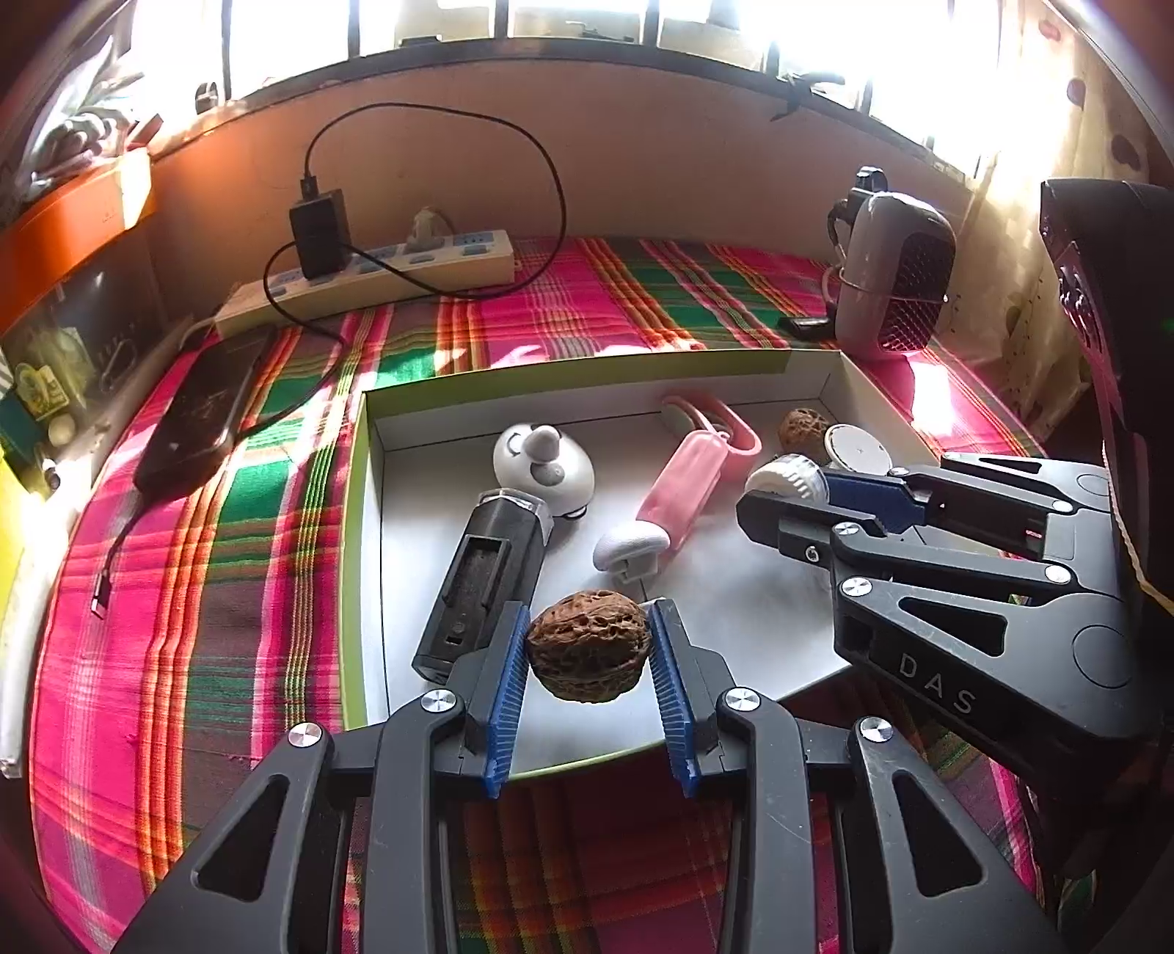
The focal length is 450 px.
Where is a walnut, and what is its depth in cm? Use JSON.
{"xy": [588, 647], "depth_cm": 10.1}
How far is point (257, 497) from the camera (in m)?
0.170
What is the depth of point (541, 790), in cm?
11.1
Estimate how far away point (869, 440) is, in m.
0.170
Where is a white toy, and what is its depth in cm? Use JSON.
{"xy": [540, 461], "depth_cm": 16.1}
